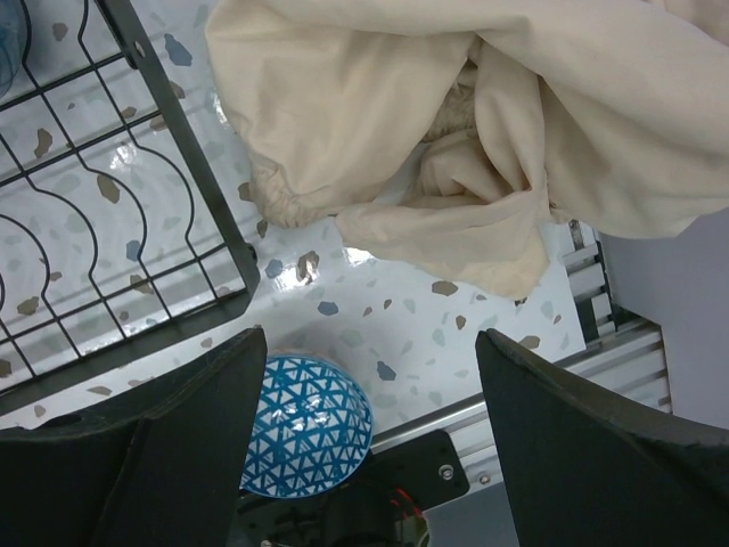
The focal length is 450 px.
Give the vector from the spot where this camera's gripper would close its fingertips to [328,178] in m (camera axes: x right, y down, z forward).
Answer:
(-0.024, -0.075, 0.103)

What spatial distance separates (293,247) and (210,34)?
0.148m

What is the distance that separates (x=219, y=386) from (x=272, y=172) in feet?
0.611

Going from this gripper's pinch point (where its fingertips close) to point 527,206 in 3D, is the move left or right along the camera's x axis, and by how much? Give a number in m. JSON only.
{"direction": "right", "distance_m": 0.076}

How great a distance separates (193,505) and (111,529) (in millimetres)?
25

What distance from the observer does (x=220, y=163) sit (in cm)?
31.0

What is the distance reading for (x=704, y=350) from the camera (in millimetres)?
335

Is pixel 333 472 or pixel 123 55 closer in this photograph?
pixel 123 55

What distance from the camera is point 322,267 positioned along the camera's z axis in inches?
13.37

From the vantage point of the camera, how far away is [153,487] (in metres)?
0.074

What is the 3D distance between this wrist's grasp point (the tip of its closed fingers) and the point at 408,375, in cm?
23.6

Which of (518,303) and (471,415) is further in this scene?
(471,415)

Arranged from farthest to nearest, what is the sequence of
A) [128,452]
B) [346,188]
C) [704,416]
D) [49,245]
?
[704,416], [49,245], [346,188], [128,452]

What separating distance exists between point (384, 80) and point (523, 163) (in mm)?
86

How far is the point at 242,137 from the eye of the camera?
250 millimetres

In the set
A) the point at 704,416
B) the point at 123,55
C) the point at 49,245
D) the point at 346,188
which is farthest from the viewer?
the point at 704,416

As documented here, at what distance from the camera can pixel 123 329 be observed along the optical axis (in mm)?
338

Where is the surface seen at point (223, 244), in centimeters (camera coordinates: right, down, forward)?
(-10.9, -2.6, 32.7)

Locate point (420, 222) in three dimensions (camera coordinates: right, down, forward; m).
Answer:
(0.024, -0.029, 0.226)

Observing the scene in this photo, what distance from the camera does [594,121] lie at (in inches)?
8.00

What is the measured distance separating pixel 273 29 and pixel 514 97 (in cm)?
12.6

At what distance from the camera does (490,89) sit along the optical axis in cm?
22.5

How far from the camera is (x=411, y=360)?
37.2 centimetres

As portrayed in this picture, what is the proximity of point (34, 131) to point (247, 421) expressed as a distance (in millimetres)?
285

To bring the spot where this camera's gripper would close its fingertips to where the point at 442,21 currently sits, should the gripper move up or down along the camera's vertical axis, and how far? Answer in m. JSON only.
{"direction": "up", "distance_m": 0.124}

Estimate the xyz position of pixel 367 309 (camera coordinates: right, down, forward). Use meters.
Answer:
(-0.005, 0.023, 0.354)

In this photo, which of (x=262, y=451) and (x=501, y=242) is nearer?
(x=501, y=242)
